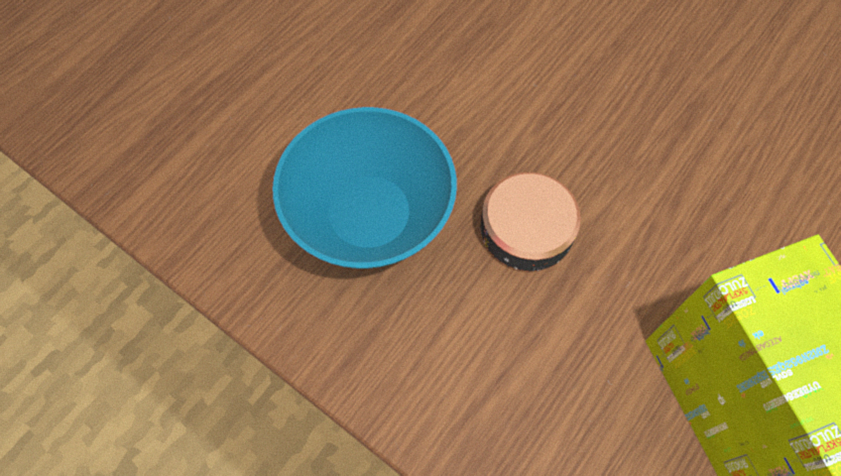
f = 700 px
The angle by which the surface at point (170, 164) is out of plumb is 90 deg.
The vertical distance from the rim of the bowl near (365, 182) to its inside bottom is 2.0 in.
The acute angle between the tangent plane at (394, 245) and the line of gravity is 43 deg.
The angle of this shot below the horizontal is 65 deg.
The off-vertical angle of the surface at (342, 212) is 90 deg.
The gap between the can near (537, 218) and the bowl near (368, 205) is 1.3 in.
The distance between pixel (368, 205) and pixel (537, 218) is 6.0 in.
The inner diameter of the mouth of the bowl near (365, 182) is 5.8 in.
